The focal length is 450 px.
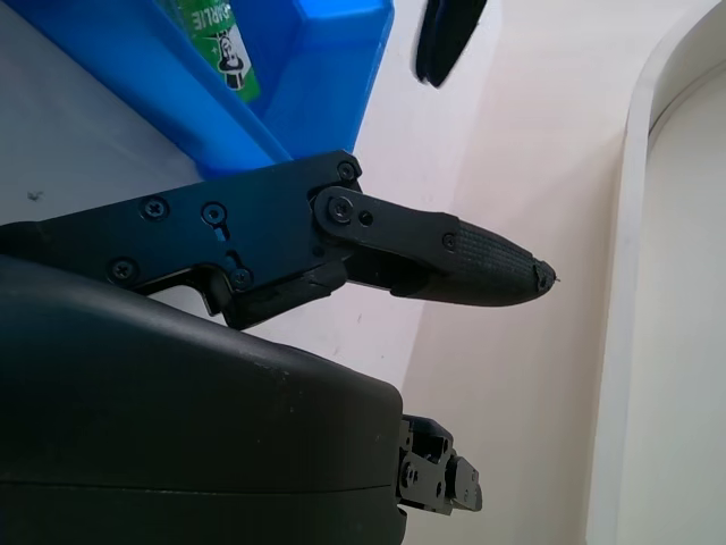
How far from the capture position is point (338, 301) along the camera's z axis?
18.19 inches

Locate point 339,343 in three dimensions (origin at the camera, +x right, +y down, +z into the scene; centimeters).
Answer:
(-3.5, 7.4, 47.3)

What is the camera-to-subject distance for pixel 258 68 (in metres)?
0.29

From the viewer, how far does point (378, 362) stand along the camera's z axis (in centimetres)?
57.5

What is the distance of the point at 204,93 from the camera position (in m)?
0.19

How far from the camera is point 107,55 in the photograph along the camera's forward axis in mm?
186

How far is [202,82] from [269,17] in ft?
0.48

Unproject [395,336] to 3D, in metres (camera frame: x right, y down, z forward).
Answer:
(0.032, 0.087, 0.618)

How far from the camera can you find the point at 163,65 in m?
0.18

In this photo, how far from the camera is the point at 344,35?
1.036 ft

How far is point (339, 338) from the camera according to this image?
18.59 inches

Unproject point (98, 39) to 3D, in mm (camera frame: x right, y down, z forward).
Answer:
(-111, -94, 178)

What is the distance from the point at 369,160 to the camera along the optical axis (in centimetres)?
48.0
